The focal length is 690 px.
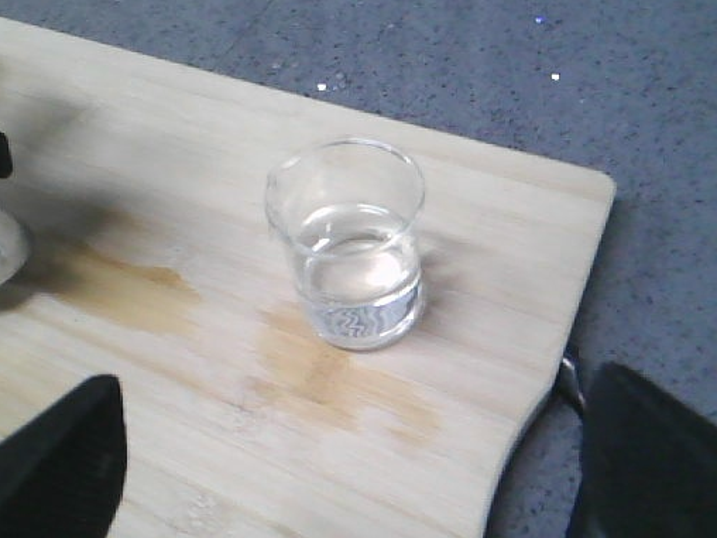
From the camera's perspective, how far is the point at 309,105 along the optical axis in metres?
0.33

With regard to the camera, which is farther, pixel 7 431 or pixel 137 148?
pixel 137 148

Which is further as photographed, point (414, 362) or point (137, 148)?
point (137, 148)

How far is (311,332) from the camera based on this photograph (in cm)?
25.2

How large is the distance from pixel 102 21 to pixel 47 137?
0.12 metres

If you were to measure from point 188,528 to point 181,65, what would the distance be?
0.757ft

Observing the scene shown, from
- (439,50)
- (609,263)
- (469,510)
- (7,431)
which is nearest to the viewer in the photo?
(469,510)

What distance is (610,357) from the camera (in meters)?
0.26

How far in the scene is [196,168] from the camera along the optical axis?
30.7cm

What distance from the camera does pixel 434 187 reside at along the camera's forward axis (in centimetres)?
28.8

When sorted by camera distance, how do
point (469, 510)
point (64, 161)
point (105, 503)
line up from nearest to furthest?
point (105, 503)
point (469, 510)
point (64, 161)

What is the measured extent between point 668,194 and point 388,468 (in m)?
0.17

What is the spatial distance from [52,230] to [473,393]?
0.611ft

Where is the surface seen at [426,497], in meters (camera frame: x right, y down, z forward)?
(0.021, 0.069, 0.214)

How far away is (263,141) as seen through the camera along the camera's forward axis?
0.31m

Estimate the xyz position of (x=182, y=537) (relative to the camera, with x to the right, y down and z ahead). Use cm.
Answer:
(-5.3, 8.0, 21.4)

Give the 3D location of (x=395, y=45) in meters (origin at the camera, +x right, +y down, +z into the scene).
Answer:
(0.021, -0.123, 0.375)

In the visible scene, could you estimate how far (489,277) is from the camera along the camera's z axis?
259mm

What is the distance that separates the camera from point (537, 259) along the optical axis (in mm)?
261

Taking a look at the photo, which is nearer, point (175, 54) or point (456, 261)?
point (456, 261)

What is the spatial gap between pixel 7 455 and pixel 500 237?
209 mm

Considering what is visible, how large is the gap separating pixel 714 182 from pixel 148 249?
0.793 feet

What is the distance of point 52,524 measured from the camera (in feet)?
0.29
